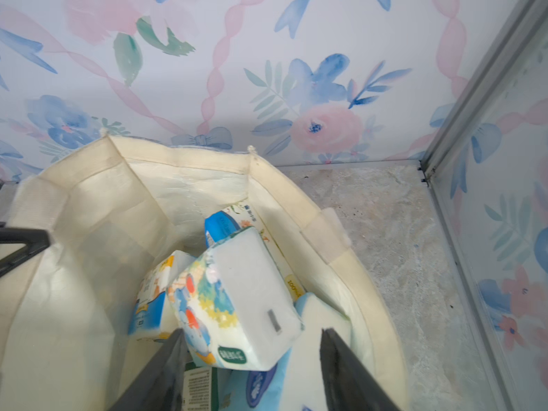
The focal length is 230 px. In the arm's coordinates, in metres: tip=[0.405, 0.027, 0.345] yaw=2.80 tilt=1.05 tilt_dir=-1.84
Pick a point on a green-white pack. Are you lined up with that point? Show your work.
Green-white pack: at (238, 300)
Where the gripper would land if it went straight down: (273, 354)
Error right in the image ≈ -0.021 m
Error up in the image ≈ 0.029 m
Image right, in the arm's axes = (cos(yaw), sin(yaw)) = (cos(2.80), sin(2.80)) = (-0.942, 0.335)
Image up, in the arm's axes = (-sin(yaw), cos(yaw)) = (-0.335, -0.942)
Move = error right * image right + error up * image up = -0.021 * (-0.942, 0.335) + 0.029 * (-0.335, -0.942) = (0.010, -0.034) m
New position = tip + move = (0.405, 0.027) + (0.010, -0.034) = (0.415, -0.007) m
Distance to move = sqrt(0.010^2 + (-0.034)^2) = 0.035 m
Lined up (within 0.02 m)? 0.035 >= 0.02, so no
